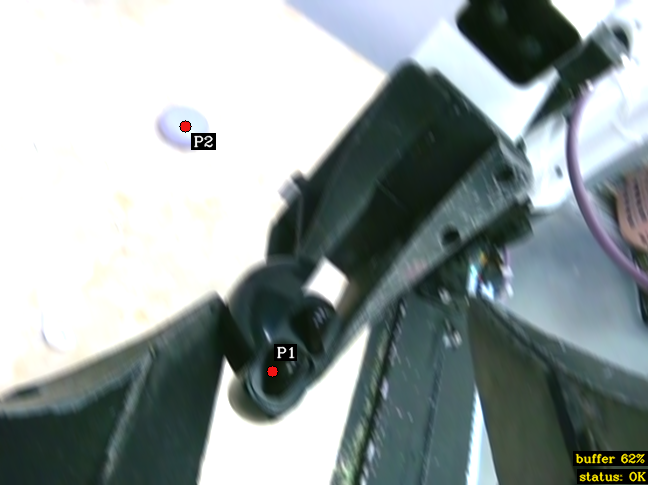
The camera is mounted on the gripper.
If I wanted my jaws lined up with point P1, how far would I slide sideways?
23 millimeters left
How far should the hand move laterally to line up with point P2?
168 millimeters left
